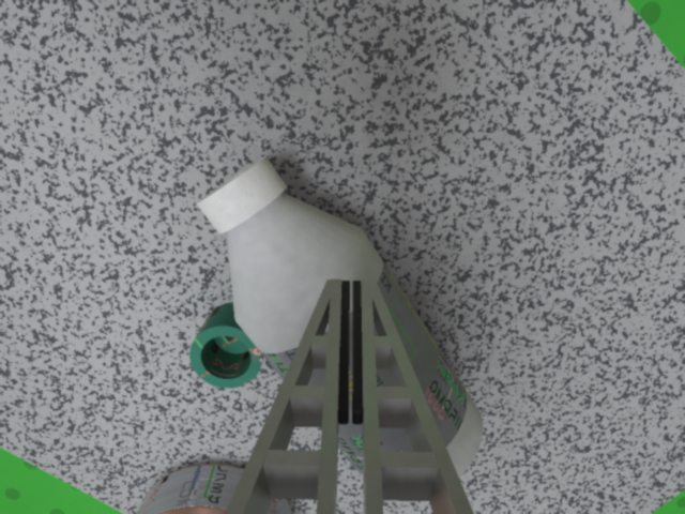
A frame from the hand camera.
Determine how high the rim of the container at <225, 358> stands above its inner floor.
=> about 2.0 cm
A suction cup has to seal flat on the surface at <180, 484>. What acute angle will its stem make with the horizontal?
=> about 0°
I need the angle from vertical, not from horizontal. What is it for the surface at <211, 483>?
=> about 0°
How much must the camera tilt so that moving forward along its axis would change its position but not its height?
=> about 70°
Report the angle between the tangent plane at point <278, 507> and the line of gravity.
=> about 0°
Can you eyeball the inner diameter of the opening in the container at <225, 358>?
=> about 2.1 cm
